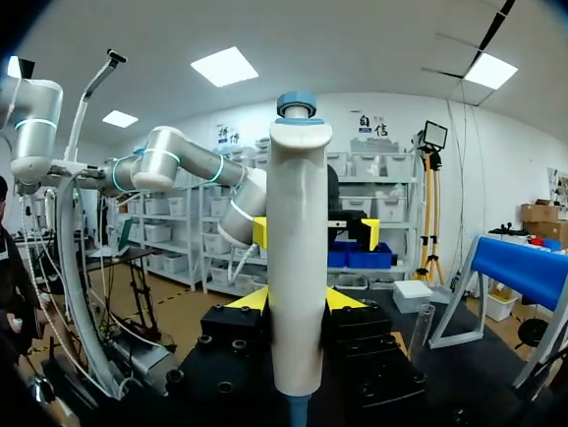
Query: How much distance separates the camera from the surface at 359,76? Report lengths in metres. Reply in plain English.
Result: The surface at 359,76 lies at roughly 1.93 m from the camera.
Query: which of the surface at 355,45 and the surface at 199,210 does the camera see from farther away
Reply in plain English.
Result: Of the two, the surface at 355,45 and the surface at 199,210, the farther is the surface at 199,210.
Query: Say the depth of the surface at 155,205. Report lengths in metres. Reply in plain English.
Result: The distance between the lens and the surface at 155,205 is 2.69 m.
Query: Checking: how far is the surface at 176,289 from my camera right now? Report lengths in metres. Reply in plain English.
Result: The surface at 176,289 appears at a camera distance of 2.36 m.
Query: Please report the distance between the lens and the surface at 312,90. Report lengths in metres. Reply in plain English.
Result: Relative to the camera, the surface at 312,90 sits at a depth of 2.37 m.
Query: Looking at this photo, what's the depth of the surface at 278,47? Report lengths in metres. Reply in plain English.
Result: In this image, the depth of the surface at 278,47 is roughly 1.57 m.
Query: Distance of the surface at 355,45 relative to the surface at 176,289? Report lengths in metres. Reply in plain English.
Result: Between the surface at 176,289 and the surface at 355,45, the distance is 3.48 m.
